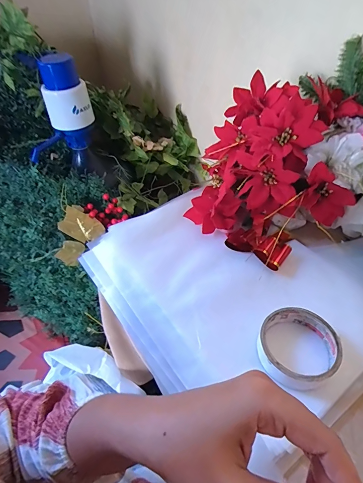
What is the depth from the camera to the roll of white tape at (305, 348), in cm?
35.0
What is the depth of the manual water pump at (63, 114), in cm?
83.4
